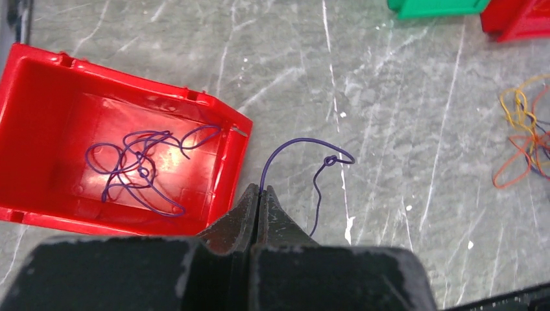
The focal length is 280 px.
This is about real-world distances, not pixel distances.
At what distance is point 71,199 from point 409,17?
404mm

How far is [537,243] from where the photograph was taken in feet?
1.28

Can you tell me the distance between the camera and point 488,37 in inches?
15.26

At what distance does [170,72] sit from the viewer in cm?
28.8

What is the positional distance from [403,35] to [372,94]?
0.09m

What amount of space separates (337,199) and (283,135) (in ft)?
0.32

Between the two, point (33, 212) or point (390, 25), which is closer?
point (33, 212)

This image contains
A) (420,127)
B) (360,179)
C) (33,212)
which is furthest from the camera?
(420,127)

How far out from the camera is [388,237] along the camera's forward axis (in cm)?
33.7

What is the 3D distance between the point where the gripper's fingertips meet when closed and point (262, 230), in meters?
0.06

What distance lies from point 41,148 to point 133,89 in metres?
0.10

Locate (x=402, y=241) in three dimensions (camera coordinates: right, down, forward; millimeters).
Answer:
(157, 103, 342)

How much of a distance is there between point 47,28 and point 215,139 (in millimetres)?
188

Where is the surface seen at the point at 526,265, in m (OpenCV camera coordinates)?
(0.350, 0.151, 0.385)

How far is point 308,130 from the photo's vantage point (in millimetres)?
320

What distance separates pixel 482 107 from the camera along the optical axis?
379 millimetres

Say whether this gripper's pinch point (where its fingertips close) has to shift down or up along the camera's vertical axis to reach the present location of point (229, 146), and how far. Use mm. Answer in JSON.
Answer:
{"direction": "up", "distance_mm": 27}

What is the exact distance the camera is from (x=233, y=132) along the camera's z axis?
25.7 cm

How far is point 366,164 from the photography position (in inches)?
13.17

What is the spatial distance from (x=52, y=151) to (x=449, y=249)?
45.6cm

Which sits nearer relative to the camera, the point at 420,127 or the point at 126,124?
the point at 126,124

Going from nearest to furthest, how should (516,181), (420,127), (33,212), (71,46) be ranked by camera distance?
(33,212)
(71,46)
(420,127)
(516,181)

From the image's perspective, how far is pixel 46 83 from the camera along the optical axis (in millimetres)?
214

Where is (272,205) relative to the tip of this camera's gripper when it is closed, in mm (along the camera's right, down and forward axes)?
(5, 1, -41)

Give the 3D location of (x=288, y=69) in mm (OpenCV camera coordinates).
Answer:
(17, -99, 317)

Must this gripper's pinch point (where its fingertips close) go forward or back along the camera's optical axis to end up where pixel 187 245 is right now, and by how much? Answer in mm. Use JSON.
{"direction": "back", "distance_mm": 115}

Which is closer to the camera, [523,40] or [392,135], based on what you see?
[392,135]
